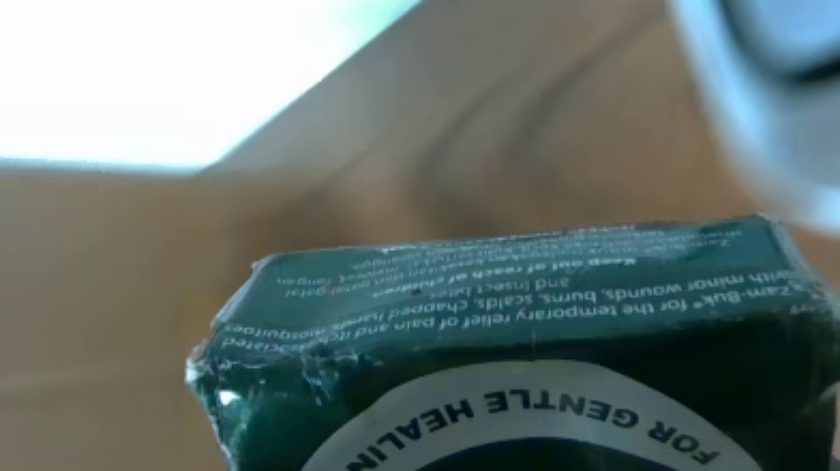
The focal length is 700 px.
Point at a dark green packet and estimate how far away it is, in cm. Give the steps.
Pixel: (523, 412)
Edges: (217, 432), (832, 432)
Apparent size = 832 − 217 = 615 px
Actual size ≈ 5.6 cm
Distance from the camera = focal length × actual size / apparent size = 700 × 5.6 / 615 = 6.4 cm
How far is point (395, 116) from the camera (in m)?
0.42
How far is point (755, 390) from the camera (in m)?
0.06
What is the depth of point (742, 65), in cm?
13.5
